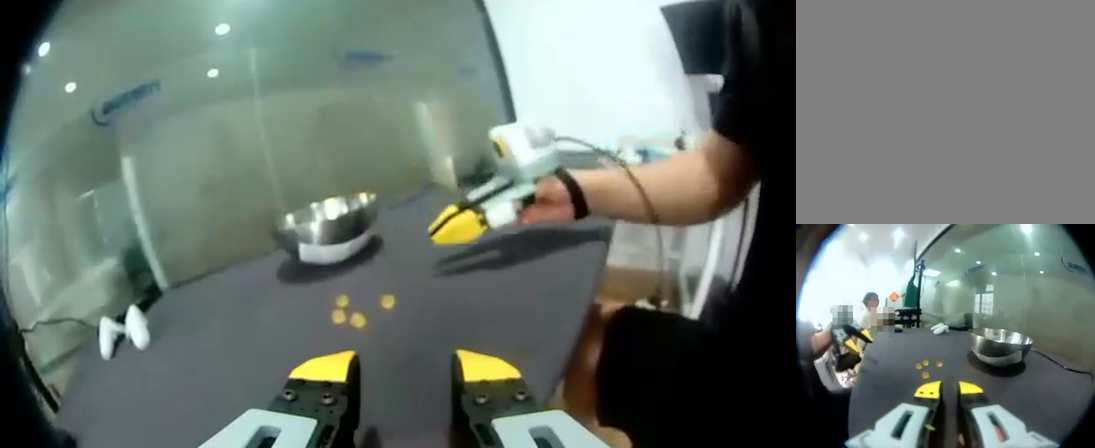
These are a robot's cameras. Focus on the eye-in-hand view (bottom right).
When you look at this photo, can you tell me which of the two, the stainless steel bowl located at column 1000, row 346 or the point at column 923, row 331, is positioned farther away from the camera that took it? That's the point at column 923, row 331.
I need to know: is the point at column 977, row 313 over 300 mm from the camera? Yes
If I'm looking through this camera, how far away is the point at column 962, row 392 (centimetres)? 8.3 cm or so.
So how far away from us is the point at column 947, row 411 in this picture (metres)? 0.118 m, roughly.
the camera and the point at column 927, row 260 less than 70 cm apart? No
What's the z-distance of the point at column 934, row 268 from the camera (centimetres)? Close to 121.8 cm.
